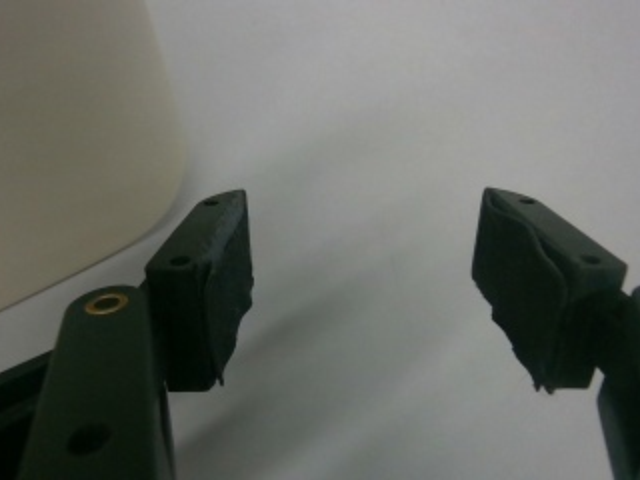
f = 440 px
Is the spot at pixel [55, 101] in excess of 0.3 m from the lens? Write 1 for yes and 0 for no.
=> 0
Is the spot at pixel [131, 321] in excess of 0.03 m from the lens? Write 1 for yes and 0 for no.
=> 1
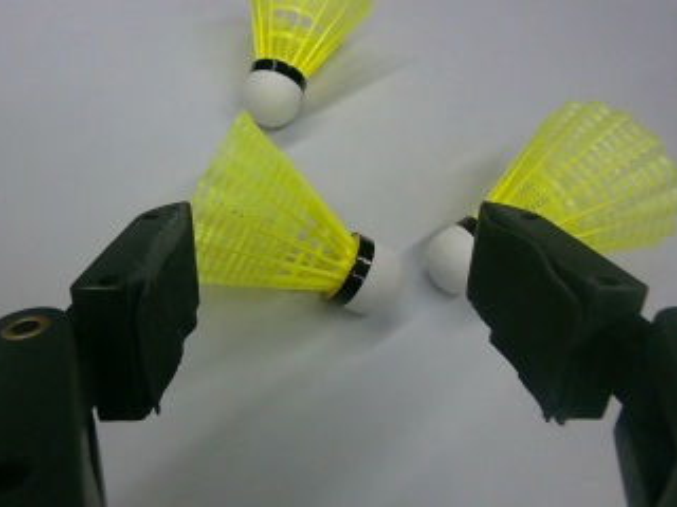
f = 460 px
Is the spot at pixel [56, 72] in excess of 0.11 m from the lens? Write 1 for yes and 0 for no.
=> 1
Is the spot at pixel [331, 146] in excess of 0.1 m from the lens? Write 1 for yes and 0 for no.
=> 1
